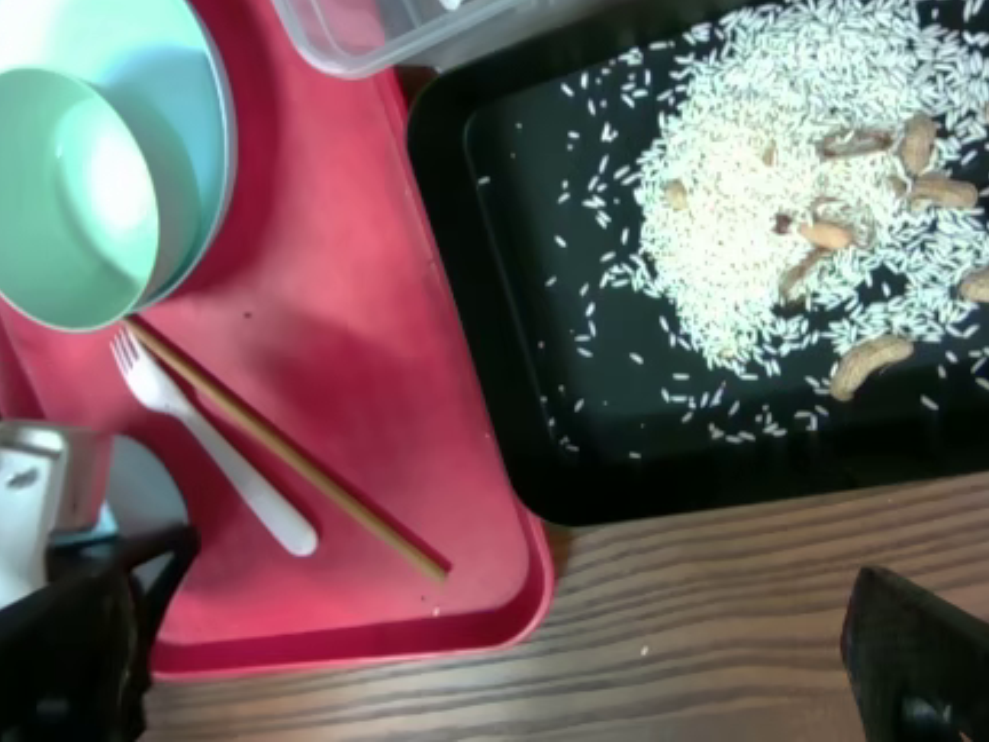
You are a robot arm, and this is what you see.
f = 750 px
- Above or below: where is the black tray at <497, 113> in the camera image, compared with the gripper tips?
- The black tray at <497, 113> appears above the gripper tips in the camera image.
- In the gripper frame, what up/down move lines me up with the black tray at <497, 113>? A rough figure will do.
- It's 1in up.
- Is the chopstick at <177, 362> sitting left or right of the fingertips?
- I'd say left.
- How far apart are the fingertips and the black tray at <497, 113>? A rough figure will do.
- About 10in straight-line.
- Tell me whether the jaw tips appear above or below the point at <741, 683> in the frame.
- In the frame, the jaw tips are above the point at <741, 683>.
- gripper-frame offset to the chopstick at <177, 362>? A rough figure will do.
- Move 6in left, 4in down and 11in forward.
